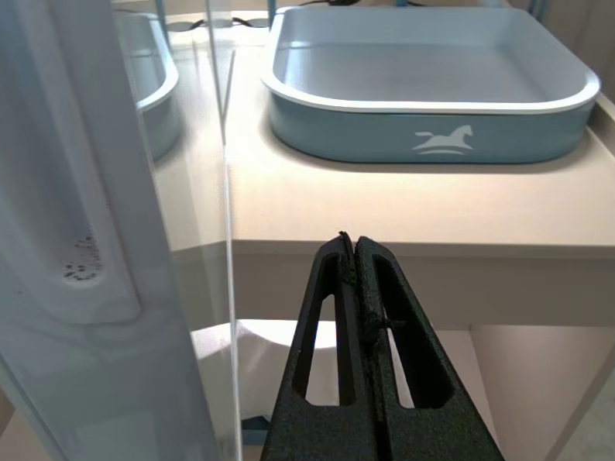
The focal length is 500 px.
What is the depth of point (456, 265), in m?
0.414
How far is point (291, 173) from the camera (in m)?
0.476
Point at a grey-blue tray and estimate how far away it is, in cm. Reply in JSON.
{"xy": [426, 77], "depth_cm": 65.5}
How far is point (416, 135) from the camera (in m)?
0.470
